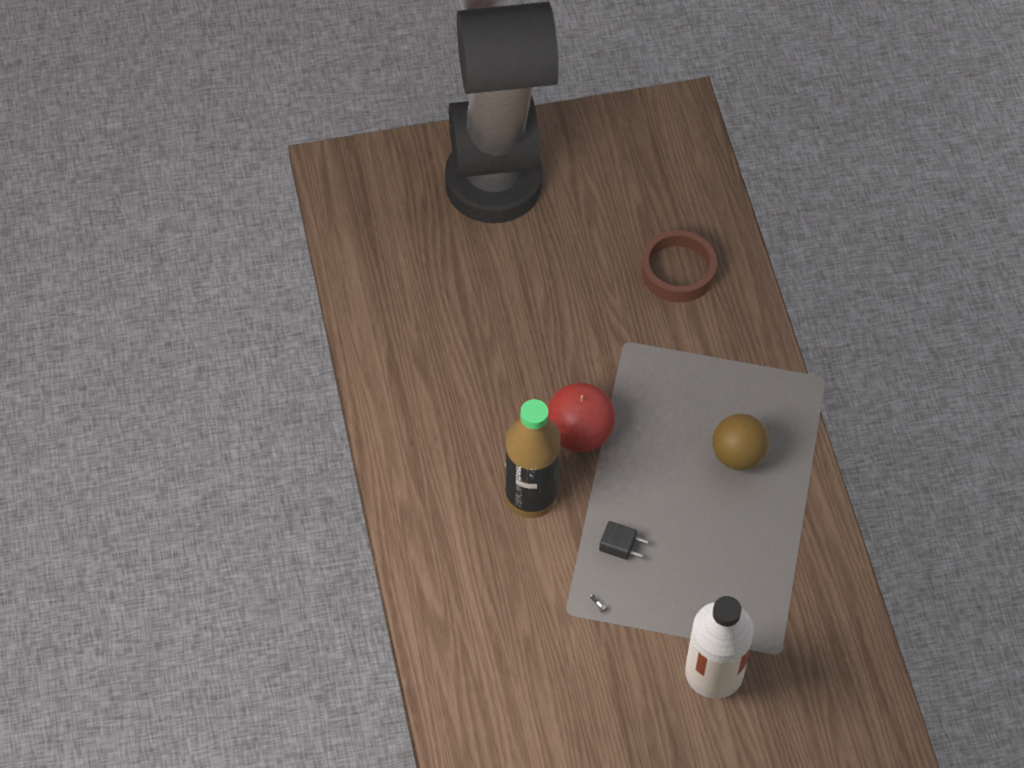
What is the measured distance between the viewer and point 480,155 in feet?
9.225

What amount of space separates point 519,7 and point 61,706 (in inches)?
53.08

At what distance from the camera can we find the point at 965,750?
3.310 m

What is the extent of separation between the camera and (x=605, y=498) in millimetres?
2704

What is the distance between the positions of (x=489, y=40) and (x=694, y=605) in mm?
676

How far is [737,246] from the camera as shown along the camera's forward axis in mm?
2895

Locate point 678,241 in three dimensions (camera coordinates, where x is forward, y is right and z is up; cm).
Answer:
(288.4, 20.7, 17.7)

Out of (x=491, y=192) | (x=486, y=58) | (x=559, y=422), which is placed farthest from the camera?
(x=491, y=192)

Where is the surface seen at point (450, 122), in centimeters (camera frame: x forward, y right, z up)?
(286.2, -7.6, 32.3)

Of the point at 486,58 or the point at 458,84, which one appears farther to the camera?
the point at 458,84

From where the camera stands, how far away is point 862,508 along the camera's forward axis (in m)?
3.515

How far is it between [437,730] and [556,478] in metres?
0.319

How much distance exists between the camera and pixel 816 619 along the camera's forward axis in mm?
2625

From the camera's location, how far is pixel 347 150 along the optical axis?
2.966m

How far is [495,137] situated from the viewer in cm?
274.9

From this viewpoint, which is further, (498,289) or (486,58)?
(498,289)

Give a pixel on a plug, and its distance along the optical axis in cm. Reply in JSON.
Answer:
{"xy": [619, 540], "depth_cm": 265.1}

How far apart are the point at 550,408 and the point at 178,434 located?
1.034 m
